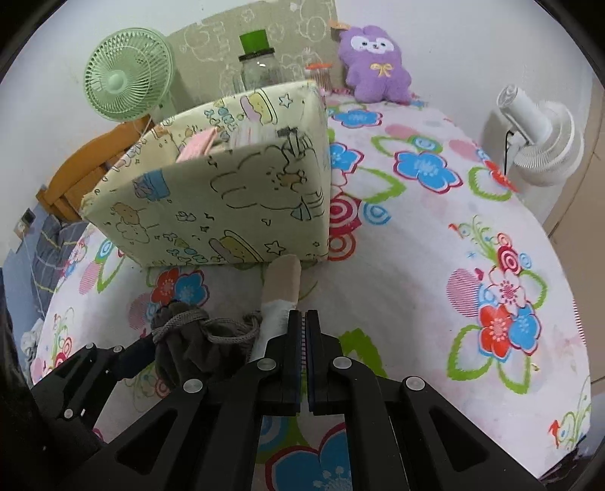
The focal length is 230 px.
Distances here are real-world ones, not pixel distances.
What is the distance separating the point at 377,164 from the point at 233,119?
6.56 inches

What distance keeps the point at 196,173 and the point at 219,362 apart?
0.103 metres

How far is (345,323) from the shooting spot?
143 millimetres

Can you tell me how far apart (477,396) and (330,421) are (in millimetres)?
93

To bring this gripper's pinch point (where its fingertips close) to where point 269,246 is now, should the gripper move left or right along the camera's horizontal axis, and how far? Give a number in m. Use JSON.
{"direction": "left", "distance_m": 0.022}

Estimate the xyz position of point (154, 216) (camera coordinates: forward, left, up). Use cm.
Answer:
(13.6, 10.0, 2.9)

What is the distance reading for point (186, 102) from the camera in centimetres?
47.8

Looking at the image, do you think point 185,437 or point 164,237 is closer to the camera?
point 185,437

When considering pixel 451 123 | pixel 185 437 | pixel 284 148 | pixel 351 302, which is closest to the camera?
pixel 185 437

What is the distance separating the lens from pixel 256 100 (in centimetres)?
19.6

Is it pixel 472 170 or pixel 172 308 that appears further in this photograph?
pixel 472 170

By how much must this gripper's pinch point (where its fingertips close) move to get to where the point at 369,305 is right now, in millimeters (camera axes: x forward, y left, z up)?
(17, -44, 6)

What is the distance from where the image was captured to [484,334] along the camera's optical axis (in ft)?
0.375

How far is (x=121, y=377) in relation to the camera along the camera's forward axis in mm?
100

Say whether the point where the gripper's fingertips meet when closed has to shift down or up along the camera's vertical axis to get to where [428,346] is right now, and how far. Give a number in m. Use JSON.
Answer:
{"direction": "down", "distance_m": 0.018}

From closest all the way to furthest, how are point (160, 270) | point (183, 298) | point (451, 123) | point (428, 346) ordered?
point (428, 346)
point (183, 298)
point (160, 270)
point (451, 123)

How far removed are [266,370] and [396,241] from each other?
0.459 ft

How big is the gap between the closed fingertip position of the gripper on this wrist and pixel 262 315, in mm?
26

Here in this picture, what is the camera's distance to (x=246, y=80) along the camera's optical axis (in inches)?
13.81

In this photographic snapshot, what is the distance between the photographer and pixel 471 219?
170mm

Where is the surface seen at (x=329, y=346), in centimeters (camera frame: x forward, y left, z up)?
(9.1, -1.2, -3.6)

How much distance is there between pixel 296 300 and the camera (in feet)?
0.459

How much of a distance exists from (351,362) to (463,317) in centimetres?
10.3

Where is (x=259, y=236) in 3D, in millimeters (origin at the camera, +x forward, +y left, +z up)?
(148, 26, 14)

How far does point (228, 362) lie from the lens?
12.3 centimetres

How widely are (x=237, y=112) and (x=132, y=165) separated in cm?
12.4
